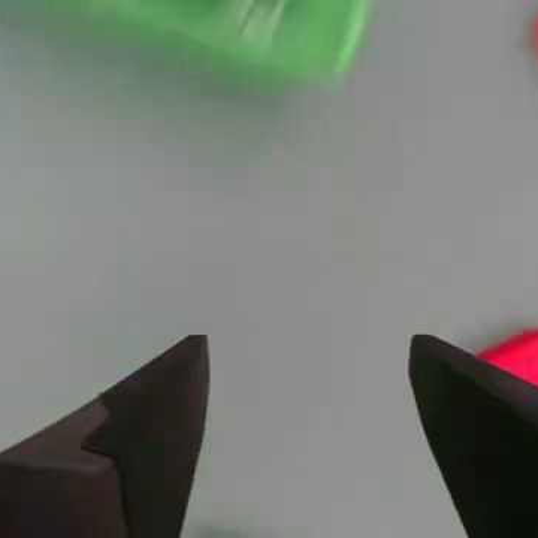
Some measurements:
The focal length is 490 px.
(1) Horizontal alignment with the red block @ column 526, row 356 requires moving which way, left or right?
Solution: Easy: right.
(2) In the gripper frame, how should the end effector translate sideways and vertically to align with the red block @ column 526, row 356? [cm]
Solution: You'd move 12.5 cm right and 6.9 cm down.
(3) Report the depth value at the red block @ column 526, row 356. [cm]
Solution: Depth: 24.7 cm.
